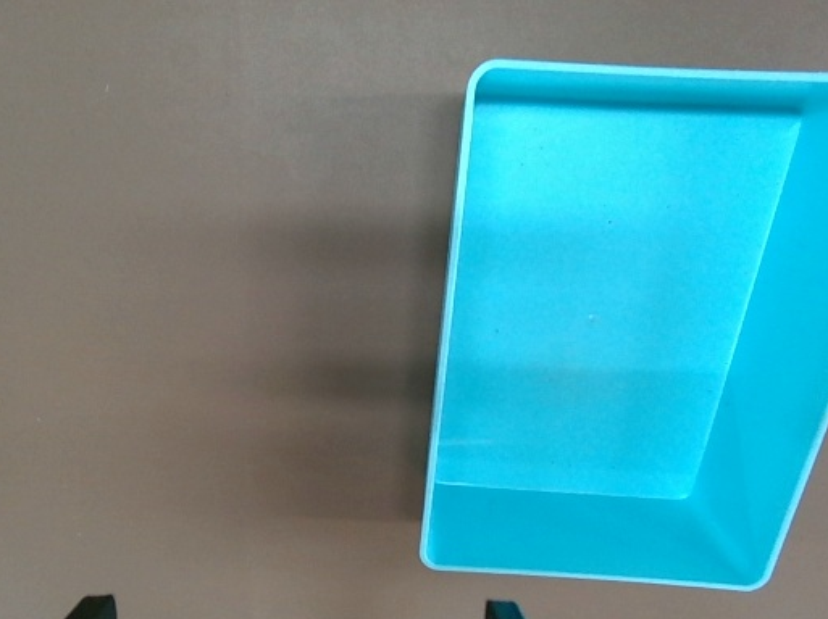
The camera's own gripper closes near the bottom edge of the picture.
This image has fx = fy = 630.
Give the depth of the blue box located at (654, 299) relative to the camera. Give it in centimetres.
45.9
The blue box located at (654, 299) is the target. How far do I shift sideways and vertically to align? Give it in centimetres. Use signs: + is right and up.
(24.0, 9.2)
